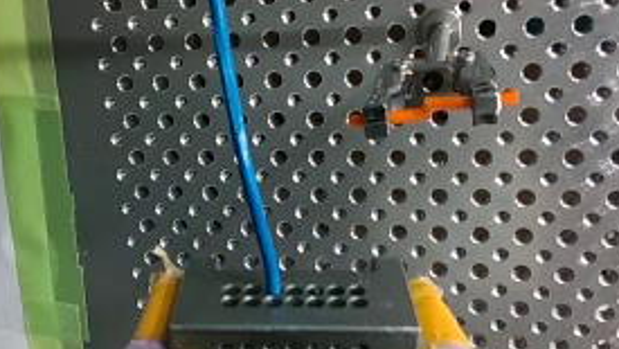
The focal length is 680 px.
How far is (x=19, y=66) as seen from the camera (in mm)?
360

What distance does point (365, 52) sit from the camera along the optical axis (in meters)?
0.32

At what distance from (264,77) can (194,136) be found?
0.05m

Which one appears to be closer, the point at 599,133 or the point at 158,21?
the point at 599,133

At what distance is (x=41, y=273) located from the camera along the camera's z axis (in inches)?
15.76

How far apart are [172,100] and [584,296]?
0.23 m

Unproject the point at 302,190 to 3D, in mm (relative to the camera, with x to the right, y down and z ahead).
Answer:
(-4, 8, 351)

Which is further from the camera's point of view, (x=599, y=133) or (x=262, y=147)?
(x=262, y=147)

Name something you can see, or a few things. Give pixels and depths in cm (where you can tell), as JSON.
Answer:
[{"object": "perforated table", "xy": [597, 280], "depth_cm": 33.5}, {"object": "grey connector", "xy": [295, 334]}, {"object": "clip post", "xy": [435, 77], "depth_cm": 19.8}, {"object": "green tape", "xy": [16, 133], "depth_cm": 37.4}]

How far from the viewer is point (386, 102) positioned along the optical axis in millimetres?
168

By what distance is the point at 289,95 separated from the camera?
336 millimetres

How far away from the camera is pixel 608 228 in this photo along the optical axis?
1.071 ft

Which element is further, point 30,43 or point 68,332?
point 68,332

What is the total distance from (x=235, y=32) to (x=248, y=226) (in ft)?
0.34

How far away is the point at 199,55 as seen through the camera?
0.34 m

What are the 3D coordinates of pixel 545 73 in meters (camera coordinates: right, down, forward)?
(0.106, -0.045, 0.310)

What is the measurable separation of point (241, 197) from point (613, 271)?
0.622 feet

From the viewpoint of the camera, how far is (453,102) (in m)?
0.16
